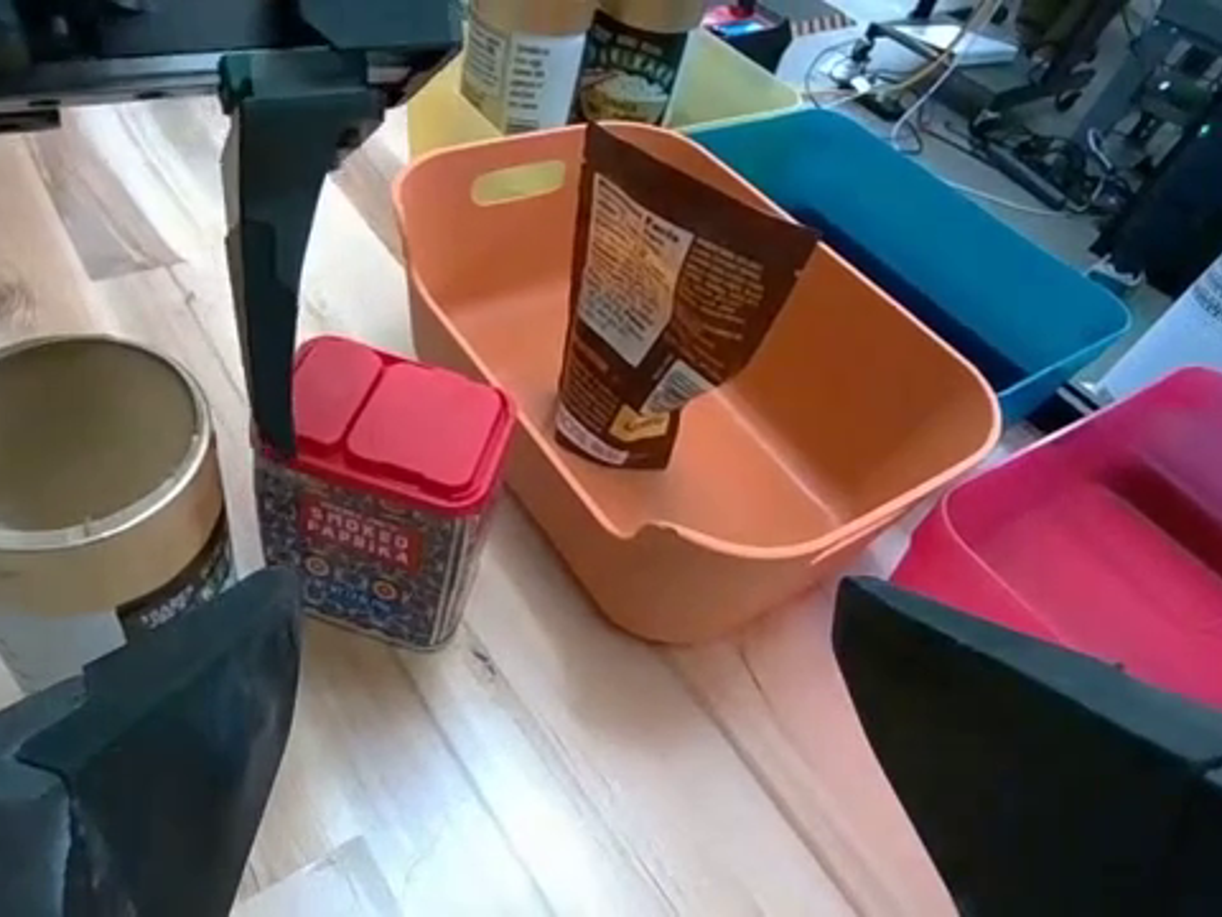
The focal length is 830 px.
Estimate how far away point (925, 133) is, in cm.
262.3
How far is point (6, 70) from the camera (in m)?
0.146
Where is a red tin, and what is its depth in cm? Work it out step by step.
Pixel: (383, 490)
Edges: (257, 457), (484, 525)
Apparent size = √((484 - 257)² + (525 - 457)²) = 237 px
Physical size ≈ 6.0 cm
Distance from the camera = focal length × physical size / apparent size = 830 × 6.0 / 237 = 21.0 cm
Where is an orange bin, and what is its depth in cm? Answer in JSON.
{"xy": [793, 510], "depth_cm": 32.4}
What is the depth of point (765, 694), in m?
0.273
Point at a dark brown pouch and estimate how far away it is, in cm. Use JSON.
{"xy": [655, 291], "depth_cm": 27.3}
